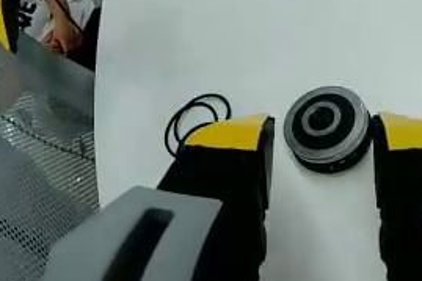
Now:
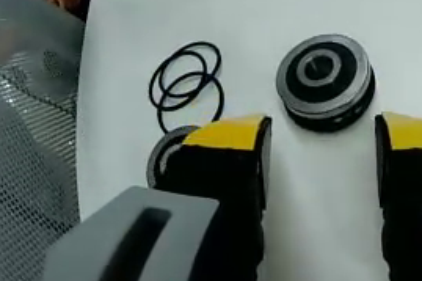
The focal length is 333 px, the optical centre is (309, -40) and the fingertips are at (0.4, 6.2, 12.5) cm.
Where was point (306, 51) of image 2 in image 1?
[310, 102]
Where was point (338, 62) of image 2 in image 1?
[338, 112]
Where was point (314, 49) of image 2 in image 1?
[317, 101]
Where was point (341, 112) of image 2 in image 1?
[342, 156]
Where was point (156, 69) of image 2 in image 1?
[169, 120]
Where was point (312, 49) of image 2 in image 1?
[315, 101]
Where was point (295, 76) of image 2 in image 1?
[300, 126]
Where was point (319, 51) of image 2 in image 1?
[321, 103]
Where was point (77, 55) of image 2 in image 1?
[89, 106]
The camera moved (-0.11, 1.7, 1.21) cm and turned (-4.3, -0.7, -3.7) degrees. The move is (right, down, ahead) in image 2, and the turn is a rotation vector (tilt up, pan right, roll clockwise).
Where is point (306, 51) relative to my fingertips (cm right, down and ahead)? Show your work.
In image 1: (310, 102)
Lens distortion: too large to triangulate
Depth ≈ 14.4 cm
Right of the camera = (x − centre x) × depth / focal length = (306 − 309) × 14.4 / 333 = -0.1 cm
Down from the camera = (y − centre y) × depth / focal length = (51 − (-40)) × 14.4 / 333 = 3.9 cm
From the fingertips = (right, down, depth) − fingertips = (-0.1, 3.9, 14.4) − (0.4, 6.2, 12.5) = (-0.5, -2.3, 1.9) cm
Would the fingertips close on that exact spot? no
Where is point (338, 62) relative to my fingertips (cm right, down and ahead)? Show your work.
In image 1: (338, 112)
Lens distortion: too large to triangulate
Depth ≈ 13.2 cm
Right of the camera ≈ 1.2 cm
Down from the camera ≈ 4.2 cm
From the fingertips = (right, down, depth) − fingertips = (1.2, 4.2, 13.2) − (0.4, 6.2, 12.5) = (0.8, -2.0, 0.7) cm
Would the fingertips close on that exact spot? no
